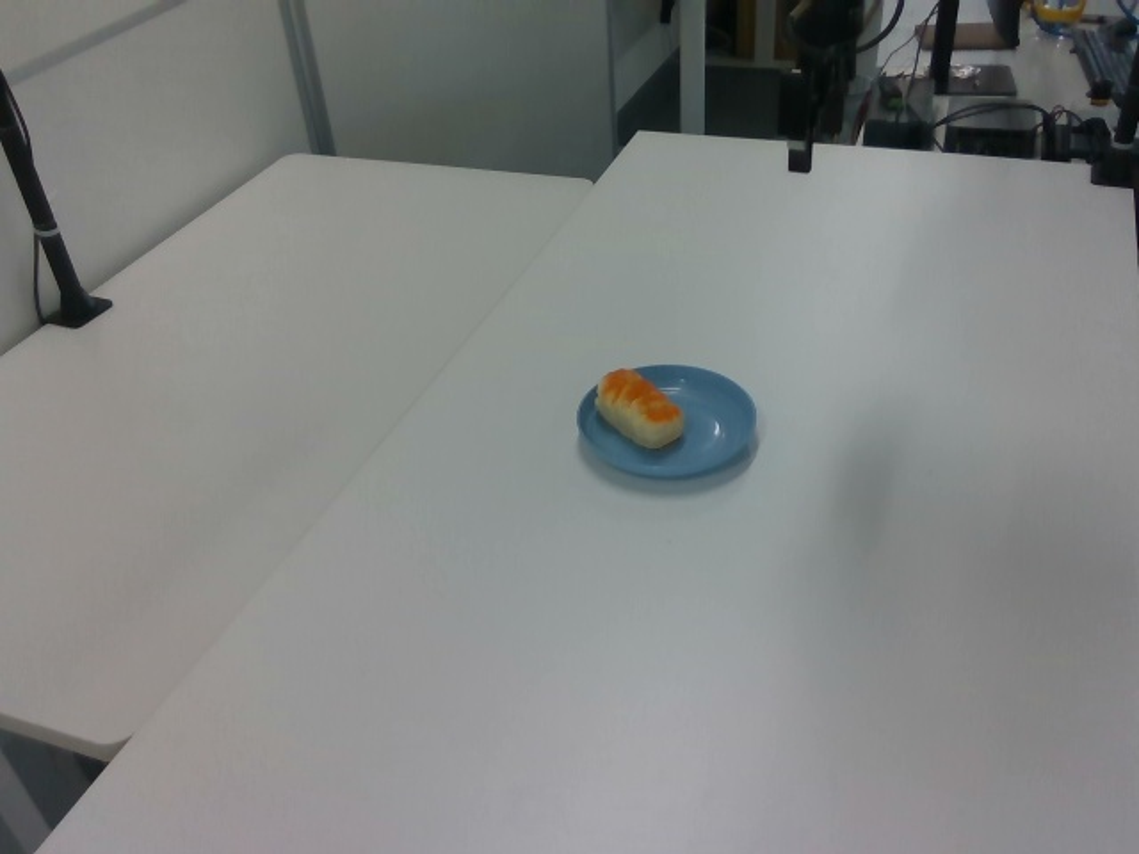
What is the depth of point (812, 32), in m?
0.96
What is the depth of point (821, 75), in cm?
99.1
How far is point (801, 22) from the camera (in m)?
0.96
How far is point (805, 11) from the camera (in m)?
0.95
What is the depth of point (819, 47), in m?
0.96
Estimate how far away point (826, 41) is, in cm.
96.2
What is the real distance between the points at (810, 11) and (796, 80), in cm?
5.9
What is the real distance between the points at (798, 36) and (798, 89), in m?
0.05
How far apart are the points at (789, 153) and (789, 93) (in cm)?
6.5
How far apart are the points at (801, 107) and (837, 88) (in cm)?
11.0
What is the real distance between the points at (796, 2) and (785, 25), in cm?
2.6
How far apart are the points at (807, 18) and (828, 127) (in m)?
0.16
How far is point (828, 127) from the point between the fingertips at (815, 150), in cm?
4.3
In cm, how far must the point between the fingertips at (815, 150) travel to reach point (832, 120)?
4.5
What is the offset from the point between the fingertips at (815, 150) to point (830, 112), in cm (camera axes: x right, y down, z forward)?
1.8, -4.1, 1.6
